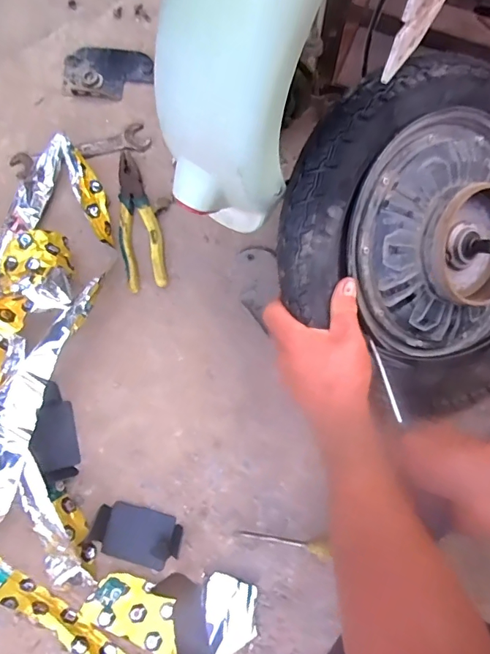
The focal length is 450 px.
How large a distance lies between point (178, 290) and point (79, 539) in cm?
32.5

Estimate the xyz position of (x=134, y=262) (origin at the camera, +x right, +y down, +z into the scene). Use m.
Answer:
(-0.145, -0.085, 0.592)

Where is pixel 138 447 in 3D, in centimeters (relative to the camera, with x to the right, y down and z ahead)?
(-13.2, 14.9, 56.2)

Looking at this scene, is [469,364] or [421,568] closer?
[421,568]

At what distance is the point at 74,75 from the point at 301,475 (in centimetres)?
64.0

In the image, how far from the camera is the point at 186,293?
0.60 m

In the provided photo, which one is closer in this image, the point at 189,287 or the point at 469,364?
the point at 469,364

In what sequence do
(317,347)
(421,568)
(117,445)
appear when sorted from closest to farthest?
(421,568) → (317,347) → (117,445)

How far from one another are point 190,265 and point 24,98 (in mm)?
371

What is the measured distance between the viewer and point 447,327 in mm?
488

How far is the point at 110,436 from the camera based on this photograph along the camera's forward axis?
0.56m

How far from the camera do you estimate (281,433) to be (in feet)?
1.82

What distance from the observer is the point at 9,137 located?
654 mm

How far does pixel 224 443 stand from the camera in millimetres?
561

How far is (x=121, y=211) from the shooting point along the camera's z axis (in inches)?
23.93

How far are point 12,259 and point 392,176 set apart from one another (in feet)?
1.44

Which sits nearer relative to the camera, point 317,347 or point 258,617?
point 317,347

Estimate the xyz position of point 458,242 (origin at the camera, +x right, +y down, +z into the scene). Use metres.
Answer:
(0.219, -0.087, 0.464)

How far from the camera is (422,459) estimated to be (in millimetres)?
360

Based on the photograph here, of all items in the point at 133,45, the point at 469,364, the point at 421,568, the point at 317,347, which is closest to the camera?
the point at 421,568

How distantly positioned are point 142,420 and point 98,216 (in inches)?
10.76

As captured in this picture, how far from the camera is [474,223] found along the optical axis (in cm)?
47.6

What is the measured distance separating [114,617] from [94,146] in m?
0.60
